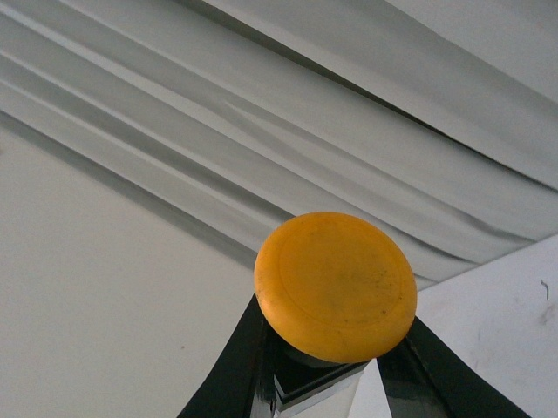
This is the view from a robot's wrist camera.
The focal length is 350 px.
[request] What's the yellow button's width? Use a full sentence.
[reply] To fit around the yellow button, the fingers should spread 3.5 cm.
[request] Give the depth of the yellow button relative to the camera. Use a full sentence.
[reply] From where the picture was taken, the yellow button is about 7.1 cm away.
